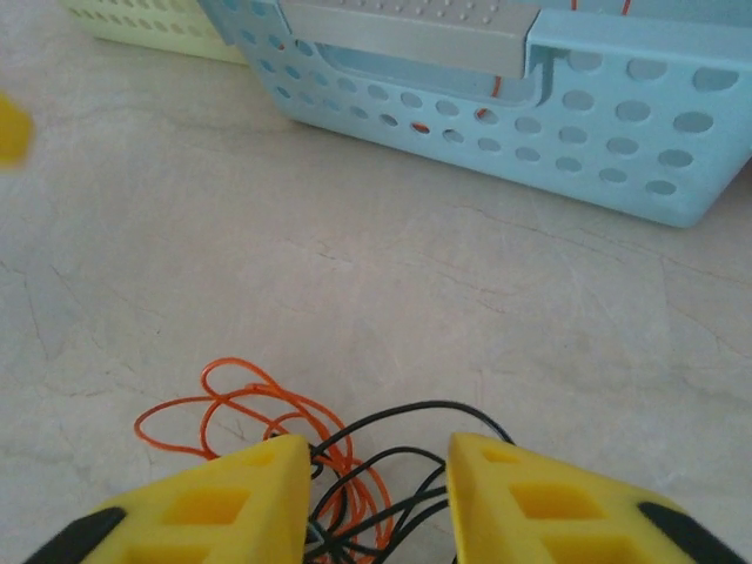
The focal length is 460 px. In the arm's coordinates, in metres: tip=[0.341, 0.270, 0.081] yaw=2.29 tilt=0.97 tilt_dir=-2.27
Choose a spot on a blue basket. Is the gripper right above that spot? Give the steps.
Blue basket: pixel (625, 118)
Going straight down, the gripper lands at: (423, 484)
Gap right in the picture ≈ 0.071 m
Gap up in the picture ≈ 0.088 m
Picture right, in the arm's axes = (cos(yaw), sin(yaw)) = (cos(2.29), sin(2.29)) = (-0.659, 0.752)
Picture up, in the arm's axes = (-sin(yaw), cos(yaw)) = (-0.752, -0.659)
Move = gap right × picture right + gap up × picture up = 0.071 × (-0.659, 0.752) + 0.088 × (-0.752, -0.659) = (-0.113, -0.005) m
Target = tip + move = (0.341, 0.270) + (-0.113, -0.005) = (0.228, 0.265) m
Length of the move = √((-0.113)² + (-0.005)²) = 0.113 m
Lined up (within 0.02 m)? 0.113 ≥ 0.02, so no
